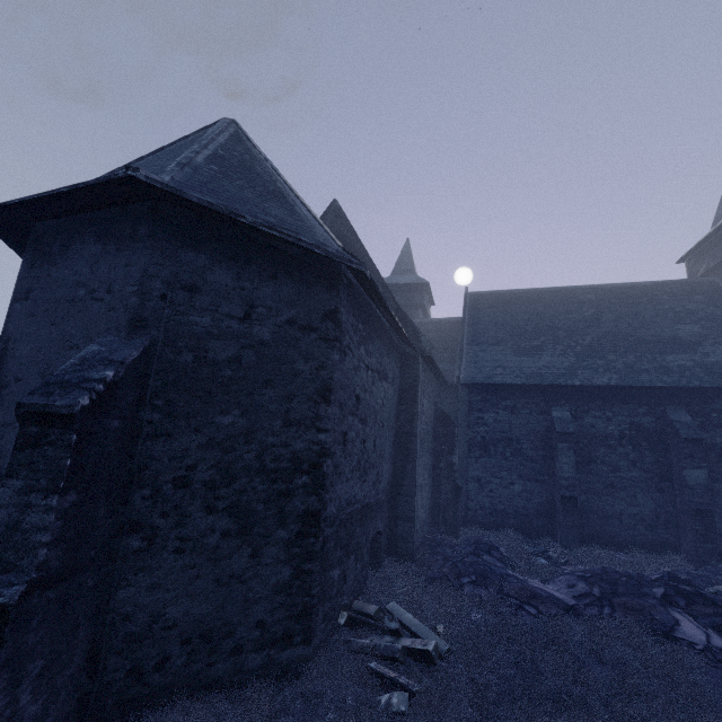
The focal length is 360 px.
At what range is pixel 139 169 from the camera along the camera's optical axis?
4.93 m

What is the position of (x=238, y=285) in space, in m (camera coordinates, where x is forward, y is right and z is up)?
(6.09, -2.06, 1.26)

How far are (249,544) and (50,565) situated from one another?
8.01 feet

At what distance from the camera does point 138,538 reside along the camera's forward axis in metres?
4.86

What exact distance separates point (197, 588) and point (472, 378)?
49.0 ft

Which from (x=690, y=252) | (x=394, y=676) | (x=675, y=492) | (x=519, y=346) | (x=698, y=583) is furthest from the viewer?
(x=690, y=252)

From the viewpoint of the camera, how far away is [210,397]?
5.59m

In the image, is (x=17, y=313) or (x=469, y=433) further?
(x=469, y=433)

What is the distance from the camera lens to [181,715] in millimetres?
4555

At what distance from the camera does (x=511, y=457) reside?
16562 millimetres

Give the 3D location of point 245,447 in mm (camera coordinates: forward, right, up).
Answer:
(5750, -1842, -1375)

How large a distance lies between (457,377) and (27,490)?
636 inches

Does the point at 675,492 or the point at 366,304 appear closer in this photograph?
the point at 366,304

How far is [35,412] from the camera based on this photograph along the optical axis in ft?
13.1

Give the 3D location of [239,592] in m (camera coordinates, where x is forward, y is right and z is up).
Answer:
(5.40, -1.81, -3.47)

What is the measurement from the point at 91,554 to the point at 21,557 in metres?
0.83

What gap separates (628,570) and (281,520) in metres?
12.0

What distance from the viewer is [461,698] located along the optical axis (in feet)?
17.1

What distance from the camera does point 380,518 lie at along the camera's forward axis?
406 inches

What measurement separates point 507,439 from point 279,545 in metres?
13.7

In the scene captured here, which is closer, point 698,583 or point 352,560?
point 352,560

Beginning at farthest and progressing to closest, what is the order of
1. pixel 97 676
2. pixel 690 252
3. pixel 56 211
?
pixel 690 252
pixel 56 211
pixel 97 676

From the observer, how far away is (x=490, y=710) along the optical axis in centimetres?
504
